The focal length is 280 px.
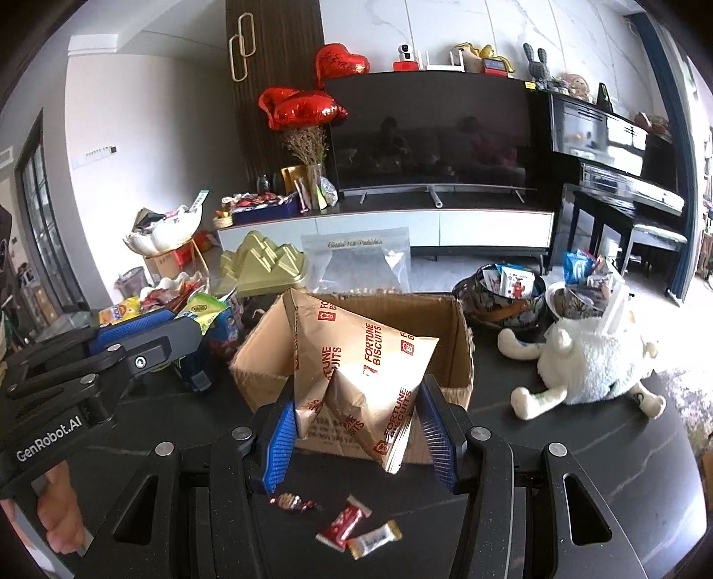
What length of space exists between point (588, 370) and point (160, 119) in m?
3.311

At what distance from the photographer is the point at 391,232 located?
47.4cm

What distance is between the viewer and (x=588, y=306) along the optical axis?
0.386 meters

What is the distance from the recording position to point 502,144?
1.258 meters

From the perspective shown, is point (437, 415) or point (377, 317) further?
point (377, 317)

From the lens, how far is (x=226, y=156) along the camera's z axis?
2864 millimetres

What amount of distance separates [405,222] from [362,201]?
1.025 feet

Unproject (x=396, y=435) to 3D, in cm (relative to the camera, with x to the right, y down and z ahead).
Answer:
(1.4, 5.1, 10.0)

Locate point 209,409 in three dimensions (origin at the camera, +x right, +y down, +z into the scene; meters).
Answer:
(-0.258, 0.174, 0.392)

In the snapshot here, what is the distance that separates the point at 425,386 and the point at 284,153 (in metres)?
1.819

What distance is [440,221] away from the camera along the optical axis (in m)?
1.315

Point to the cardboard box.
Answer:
(459,339)

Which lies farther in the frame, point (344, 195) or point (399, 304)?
point (344, 195)

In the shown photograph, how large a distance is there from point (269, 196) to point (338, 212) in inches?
18.29

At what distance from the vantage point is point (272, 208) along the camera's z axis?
1.393 meters

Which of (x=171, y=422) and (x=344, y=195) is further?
(x=344, y=195)

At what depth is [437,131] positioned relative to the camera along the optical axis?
1290mm

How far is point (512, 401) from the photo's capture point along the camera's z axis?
326 mm
